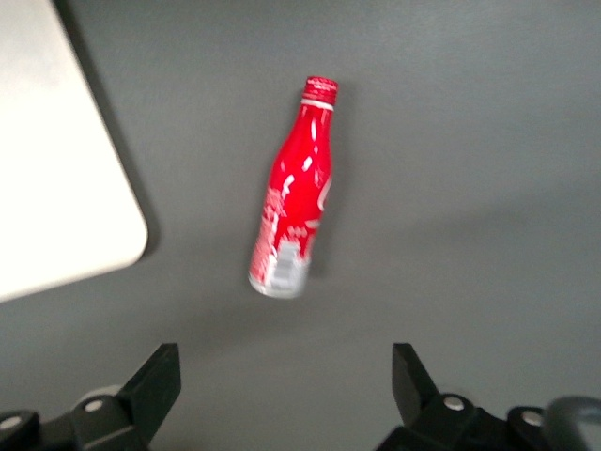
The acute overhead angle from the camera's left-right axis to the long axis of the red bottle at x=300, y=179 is 77°.
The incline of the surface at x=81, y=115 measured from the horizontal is 2°.
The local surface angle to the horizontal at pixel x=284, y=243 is 6°.
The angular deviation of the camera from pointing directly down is 14°.
